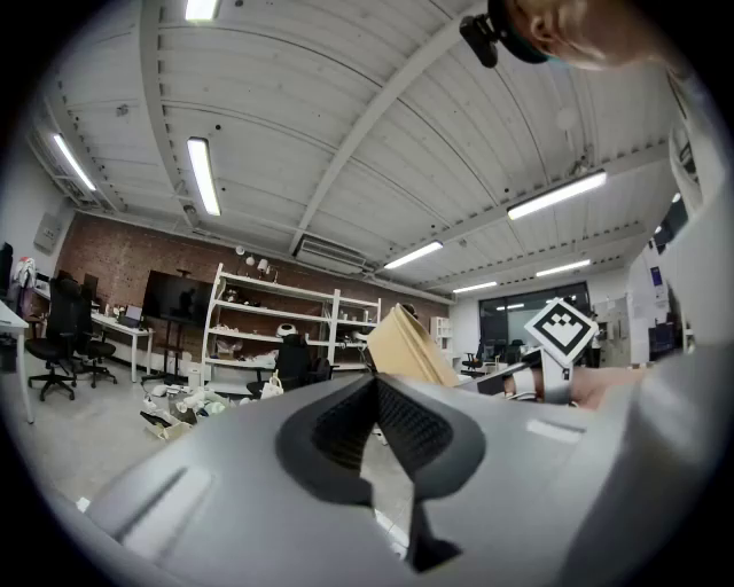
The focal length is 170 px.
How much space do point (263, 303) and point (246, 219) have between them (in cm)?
149.8

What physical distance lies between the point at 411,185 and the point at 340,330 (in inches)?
106.35

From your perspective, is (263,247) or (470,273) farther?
(470,273)

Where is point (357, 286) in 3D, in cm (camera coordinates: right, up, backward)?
(-29.0, 14.3, -404.9)

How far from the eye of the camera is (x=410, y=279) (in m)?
4.868

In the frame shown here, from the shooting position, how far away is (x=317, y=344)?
2.749m

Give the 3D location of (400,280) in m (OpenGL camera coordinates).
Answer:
(0.911, 0.344, -4.979)

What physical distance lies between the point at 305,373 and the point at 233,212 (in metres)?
2.628

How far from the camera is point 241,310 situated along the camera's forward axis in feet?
8.535

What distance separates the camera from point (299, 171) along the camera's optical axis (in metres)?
1.616

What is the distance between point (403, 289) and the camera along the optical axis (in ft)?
14.767

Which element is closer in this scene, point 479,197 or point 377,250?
point 479,197

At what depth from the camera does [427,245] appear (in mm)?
2390

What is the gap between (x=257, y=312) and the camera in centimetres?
250.3

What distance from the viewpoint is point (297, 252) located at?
3.233m

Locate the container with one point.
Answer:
[404, 345]

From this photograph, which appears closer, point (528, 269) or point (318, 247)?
point (318, 247)

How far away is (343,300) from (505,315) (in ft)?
16.627
